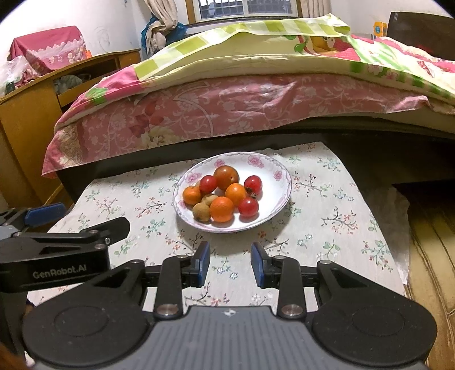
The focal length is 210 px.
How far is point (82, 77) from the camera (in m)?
0.85
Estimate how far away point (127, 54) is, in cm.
113.5
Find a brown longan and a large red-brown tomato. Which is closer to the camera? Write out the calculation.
Brown longan: pixel (201, 213), depth ≈ 29.1 cm
Large red-brown tomato: pixel (225, 176), depth ≈ 32.3 cm
Depths: 29.1 < 32.3
Closer to the camera: brown longan
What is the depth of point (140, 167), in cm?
45.0
